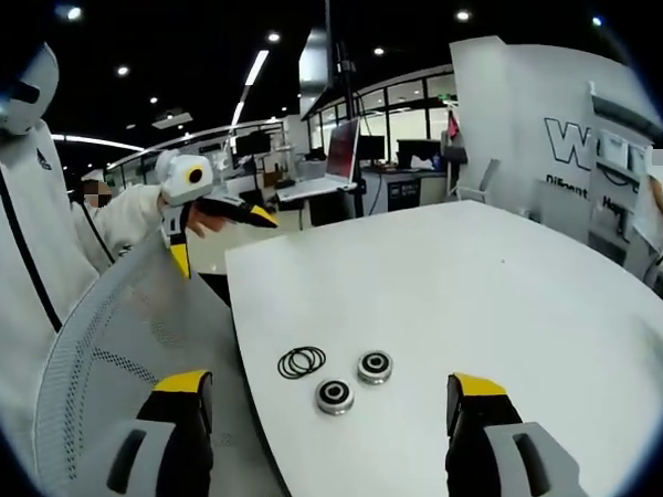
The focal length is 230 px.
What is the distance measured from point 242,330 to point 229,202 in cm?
19.5

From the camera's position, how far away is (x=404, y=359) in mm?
254

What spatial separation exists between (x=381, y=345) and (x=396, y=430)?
0.392 feet

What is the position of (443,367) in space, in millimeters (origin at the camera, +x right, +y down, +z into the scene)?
(135, 141, 232)

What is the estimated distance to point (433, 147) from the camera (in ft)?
7.770

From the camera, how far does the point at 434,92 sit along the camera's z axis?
2570 millimetres

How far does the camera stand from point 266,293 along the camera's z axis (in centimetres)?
40.8

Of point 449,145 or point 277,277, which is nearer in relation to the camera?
point 277,277

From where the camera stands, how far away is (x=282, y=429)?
0.598ft

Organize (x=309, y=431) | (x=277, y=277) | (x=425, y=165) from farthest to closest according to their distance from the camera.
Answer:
(x=425, y=165) → (x=277, y=277) → (x=309, y=431)

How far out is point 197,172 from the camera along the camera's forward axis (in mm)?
279

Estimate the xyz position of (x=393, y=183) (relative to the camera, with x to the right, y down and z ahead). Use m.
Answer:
(0.575, -0.601, 2.058)

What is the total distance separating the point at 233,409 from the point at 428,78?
3.880 m

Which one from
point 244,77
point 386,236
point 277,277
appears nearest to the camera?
point 277,277

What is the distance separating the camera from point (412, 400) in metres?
0.200

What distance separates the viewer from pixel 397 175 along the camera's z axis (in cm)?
203.3

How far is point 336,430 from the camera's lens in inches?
7.10

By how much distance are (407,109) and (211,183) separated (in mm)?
3760

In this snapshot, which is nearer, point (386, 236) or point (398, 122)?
point (386, 236)

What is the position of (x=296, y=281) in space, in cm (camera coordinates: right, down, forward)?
(-6.6, 6.2, 43.8)

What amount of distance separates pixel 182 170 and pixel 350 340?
0.326 meters

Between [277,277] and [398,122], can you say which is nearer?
[277,277]

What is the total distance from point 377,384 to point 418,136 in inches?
144.39
